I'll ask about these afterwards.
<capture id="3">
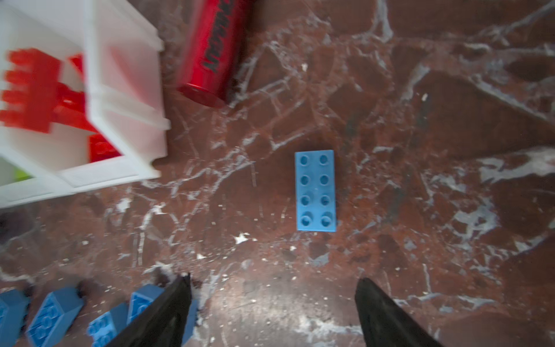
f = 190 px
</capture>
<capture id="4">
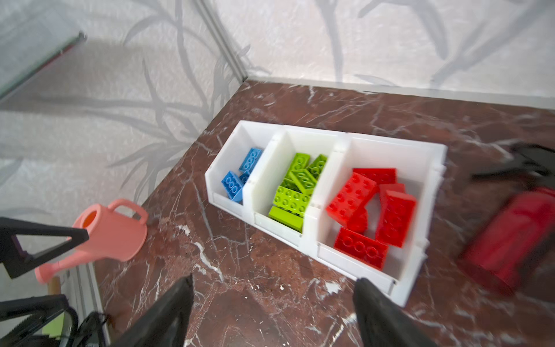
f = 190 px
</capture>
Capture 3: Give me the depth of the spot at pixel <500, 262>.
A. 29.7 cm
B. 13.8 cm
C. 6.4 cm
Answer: B. 13.8 cm
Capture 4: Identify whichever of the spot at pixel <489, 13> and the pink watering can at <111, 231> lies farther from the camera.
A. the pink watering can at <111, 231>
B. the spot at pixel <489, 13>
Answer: A. the pink watering can at <111, 231>
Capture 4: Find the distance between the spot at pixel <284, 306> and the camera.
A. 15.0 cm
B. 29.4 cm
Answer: B. 29.4 cm
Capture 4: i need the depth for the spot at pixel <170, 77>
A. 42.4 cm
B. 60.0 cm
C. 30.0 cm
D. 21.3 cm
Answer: B. 60.0 cm
